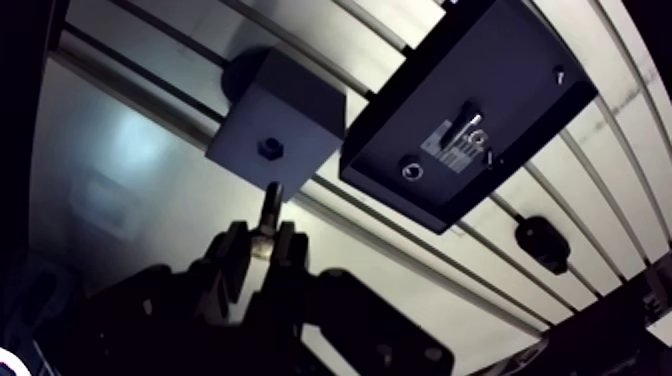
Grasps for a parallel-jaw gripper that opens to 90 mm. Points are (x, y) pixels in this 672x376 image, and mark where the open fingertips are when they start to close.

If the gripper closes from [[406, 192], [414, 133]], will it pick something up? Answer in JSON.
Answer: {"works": false, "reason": "blocked"}

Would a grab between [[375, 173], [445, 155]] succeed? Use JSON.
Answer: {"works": false, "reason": "blocked"}

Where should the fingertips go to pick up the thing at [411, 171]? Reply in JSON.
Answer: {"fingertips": [[387, 157], [431, 172]]}

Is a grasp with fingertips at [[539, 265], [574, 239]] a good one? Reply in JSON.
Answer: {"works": true}

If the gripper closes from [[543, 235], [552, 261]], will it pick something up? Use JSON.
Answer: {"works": false, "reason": "slips"}

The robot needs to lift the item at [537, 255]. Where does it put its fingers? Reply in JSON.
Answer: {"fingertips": [[522, 267], [572, 228]]}

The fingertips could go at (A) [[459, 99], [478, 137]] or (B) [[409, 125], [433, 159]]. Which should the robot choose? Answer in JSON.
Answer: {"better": "A", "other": "misses"}

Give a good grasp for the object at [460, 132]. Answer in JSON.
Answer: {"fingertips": [[438, 118], [486, 127]]}

